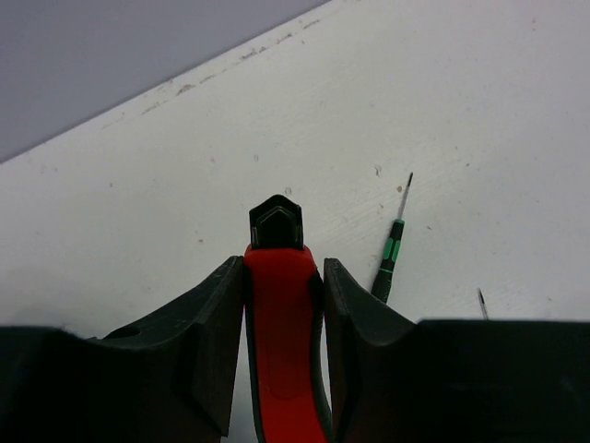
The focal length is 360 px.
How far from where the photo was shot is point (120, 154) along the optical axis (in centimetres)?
35.4

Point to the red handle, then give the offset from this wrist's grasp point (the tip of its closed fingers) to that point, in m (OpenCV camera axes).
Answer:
[281,314], offset (0.000, 0.016, -0.016)

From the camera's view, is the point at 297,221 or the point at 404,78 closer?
the point at 297,221

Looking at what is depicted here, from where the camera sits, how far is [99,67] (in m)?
0.317

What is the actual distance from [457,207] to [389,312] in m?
0.282

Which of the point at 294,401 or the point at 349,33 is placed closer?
the point at 294,401

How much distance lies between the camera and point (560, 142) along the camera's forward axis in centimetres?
33.7

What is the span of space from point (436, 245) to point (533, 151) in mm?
129

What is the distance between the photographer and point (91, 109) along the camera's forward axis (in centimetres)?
35.8

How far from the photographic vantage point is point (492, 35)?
13.71 inches

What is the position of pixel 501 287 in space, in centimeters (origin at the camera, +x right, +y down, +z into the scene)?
(18.7, 5.6, 32.9)

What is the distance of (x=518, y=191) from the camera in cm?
33.5

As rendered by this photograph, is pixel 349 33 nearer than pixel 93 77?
No

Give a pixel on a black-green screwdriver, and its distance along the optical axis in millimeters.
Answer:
[391,254], 327 millimeters

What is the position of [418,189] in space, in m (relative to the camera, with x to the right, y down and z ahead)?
(0.115, -0.035, 0.339)

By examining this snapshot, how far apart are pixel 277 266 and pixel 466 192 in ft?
0.885

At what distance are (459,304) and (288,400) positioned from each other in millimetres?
243

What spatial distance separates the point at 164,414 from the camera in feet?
0.214

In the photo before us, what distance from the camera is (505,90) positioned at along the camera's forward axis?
34.3cm
